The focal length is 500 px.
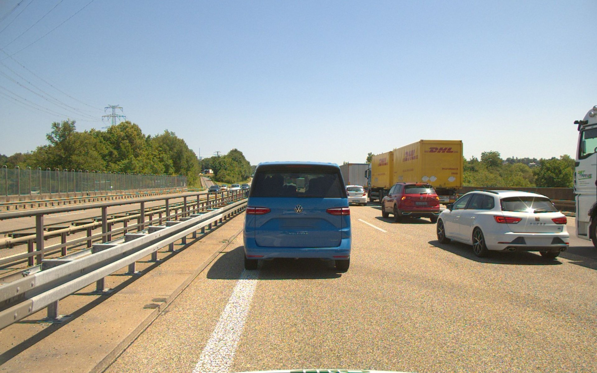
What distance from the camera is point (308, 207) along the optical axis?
8363mm

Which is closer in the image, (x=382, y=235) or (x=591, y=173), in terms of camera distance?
(x=591, y=173)

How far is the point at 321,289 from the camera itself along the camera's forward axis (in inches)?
299

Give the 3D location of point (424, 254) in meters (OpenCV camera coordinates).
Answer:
(2.67, 1.50, 11.09)

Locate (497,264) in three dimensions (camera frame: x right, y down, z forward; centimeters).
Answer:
(384, 153, 994)

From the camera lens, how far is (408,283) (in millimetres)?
7835

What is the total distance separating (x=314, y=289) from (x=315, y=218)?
47.7 inches

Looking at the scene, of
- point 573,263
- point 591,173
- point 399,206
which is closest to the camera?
point 573,263

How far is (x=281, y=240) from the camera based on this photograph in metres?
8.34

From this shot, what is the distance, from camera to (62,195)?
5354 cm

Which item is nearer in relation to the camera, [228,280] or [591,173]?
[228,280]

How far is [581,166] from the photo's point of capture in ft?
42.6

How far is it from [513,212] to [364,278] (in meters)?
4.05

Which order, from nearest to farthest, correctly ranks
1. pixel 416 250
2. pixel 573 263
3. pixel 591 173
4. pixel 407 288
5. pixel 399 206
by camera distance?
pixel 407 288
pixel 573 263
pixel 416 250
pixel 591 173
pixel 399 206

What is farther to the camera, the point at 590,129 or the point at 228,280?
the point at 590,129

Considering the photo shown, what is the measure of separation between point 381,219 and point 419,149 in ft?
28.9

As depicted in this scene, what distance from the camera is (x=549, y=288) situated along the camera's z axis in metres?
7.61

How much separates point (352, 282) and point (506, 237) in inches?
164

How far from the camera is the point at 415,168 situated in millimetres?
30601

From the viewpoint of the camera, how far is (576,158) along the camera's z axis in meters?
13.2

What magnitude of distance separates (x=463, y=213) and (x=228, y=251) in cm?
568

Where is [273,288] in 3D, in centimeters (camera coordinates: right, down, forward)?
(-48, 162, 811)

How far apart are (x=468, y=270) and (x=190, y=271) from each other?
491 cm
